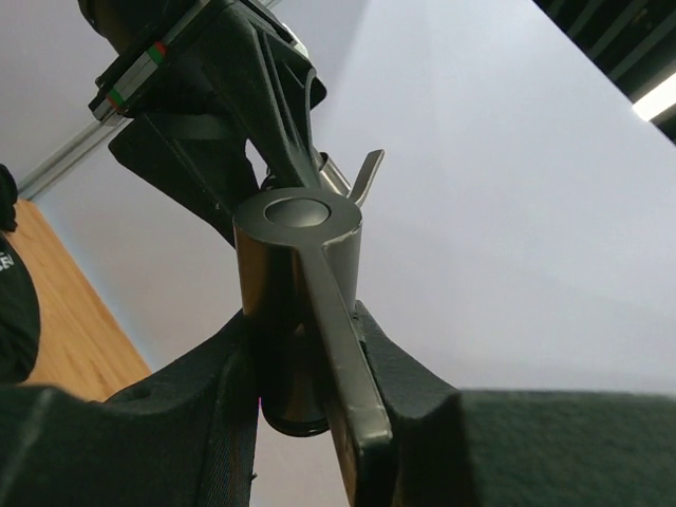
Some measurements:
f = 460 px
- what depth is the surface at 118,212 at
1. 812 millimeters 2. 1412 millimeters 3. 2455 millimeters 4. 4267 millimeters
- 1. 812 millimeters
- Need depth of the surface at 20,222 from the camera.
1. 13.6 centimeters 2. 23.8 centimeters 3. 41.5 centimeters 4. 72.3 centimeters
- 4. 72.3 centimeters
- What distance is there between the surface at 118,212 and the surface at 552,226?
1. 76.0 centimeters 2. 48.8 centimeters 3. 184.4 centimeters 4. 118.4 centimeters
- 1. 76.0 centimeters
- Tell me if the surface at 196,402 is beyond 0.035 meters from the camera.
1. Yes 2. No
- 1. Yes
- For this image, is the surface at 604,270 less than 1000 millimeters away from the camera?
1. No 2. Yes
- 2. Yes
